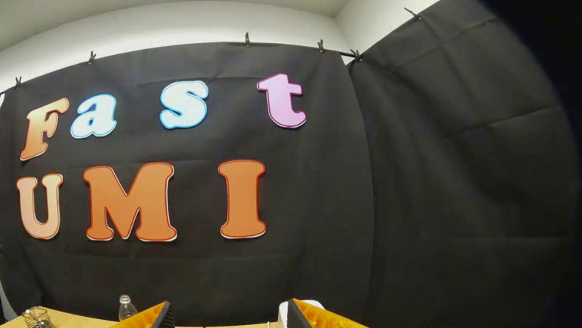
the point at (162, 79) depth value	83.2 centimetres
camera range to the point at (129, 323)	7.6 centimetres
the point at (178, 231) distance from viewpoint	71.5 centimetres
distance from camera to the point at (233, 154)	83.6 centimetres
the point at (254, 287) observed depth	75.4 centimetres
the point at (204, 119) z distance from camera	83.4 centimetres
the point at (162, 79) to the point at (178, 231) dist	70.9 centimetres
